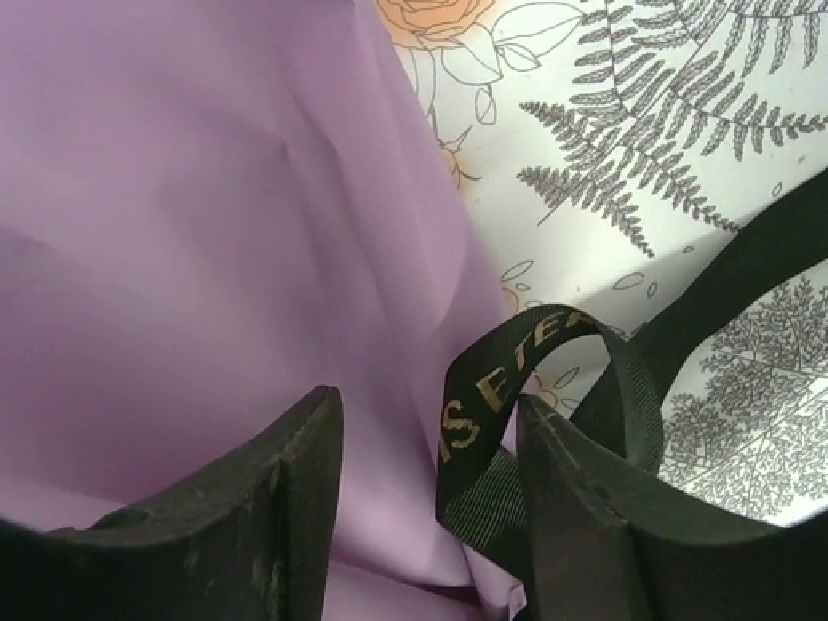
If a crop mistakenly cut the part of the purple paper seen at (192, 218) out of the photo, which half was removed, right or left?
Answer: left
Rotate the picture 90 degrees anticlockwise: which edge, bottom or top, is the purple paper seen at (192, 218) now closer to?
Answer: bottom
